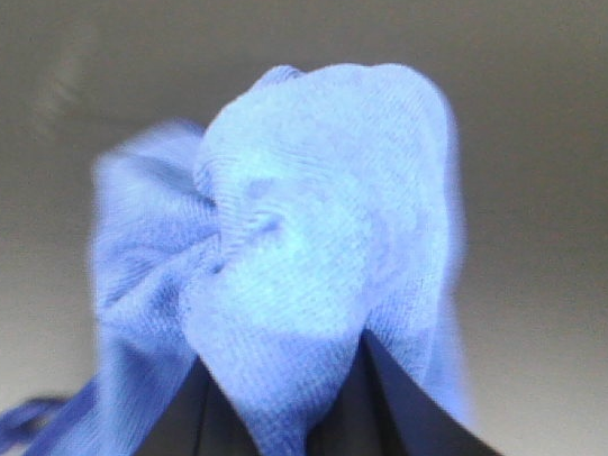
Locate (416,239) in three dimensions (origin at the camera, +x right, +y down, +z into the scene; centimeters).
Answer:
(2.7, 0.3, 13.5)

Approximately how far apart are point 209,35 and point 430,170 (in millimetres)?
83

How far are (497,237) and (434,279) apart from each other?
0.041m

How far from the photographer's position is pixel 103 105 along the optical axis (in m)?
0.166

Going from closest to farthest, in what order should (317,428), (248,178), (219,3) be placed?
1. (317,428)
2. (248,178)
3. (219,3)

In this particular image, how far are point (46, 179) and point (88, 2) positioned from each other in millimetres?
57

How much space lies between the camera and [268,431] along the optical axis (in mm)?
83

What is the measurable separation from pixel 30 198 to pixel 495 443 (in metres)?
0.151

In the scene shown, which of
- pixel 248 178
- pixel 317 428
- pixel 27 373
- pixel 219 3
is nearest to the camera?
pixel 317 428

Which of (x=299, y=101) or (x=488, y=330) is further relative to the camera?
(x=488, y=330)

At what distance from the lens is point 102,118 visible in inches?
6.53

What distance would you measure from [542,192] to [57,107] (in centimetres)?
14.9

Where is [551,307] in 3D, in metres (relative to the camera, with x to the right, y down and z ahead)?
(0.073, 0.024, 0.169)

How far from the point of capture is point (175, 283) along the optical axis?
166mm

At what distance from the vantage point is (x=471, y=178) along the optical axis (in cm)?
17.2

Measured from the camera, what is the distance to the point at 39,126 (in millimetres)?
164

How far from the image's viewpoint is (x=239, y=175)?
0.110 metres

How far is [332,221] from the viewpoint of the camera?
0.101 meters

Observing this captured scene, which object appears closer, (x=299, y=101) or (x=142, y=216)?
(x=299, y=101)

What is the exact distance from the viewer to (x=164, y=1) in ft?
0.568

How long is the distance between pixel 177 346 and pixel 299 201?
0.100 metres

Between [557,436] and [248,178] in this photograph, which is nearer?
[248,178]

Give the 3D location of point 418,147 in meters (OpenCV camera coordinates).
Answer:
(0.028, -0.020, 0.138)
